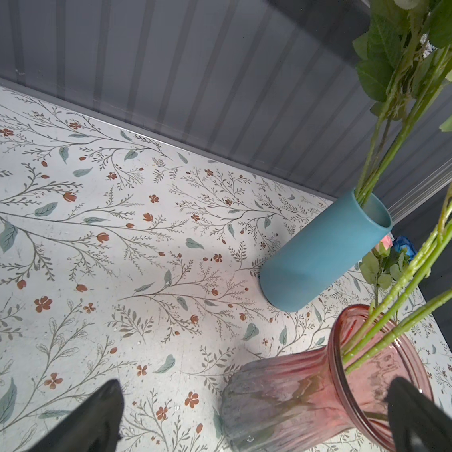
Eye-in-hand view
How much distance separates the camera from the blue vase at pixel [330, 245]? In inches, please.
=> Around 14.1 in.
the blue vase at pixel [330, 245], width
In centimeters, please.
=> 8.2 cm
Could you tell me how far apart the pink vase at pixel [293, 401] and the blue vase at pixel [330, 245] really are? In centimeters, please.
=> About 18.4 cm.
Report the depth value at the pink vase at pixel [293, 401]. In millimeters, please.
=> Estimated at 246 mm.
